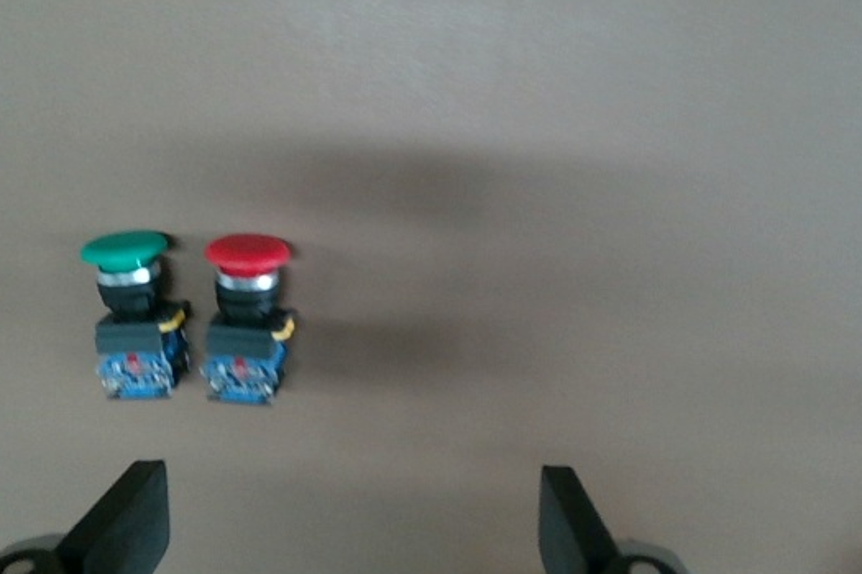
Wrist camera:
From the gripper's fingertips, is the red button at (238, 255) at most 63mm away in a straight line?
[A] Yes
[B] No
B
Is the green button at (125, 251) within a 280mm straight-line reach from the fingertips of the gripper?
[A] No
[B] Yes
B
